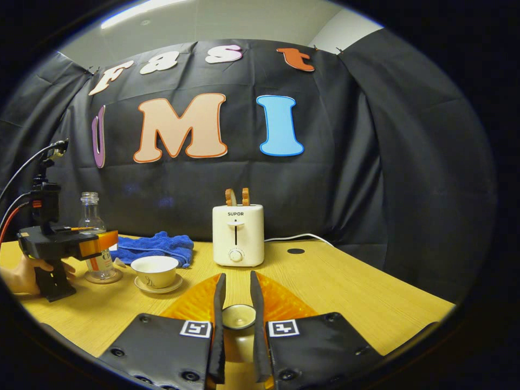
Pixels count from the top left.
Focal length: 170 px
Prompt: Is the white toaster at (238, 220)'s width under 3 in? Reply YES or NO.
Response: NO.

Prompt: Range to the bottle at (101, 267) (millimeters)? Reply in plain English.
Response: The bottle at (101, 267) appears at a camera distance of 239 mm.

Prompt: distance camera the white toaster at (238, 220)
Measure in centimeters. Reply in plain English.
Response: In camera coordinates, the white toaster at (238, 220) has a depth of 39.2 cm.

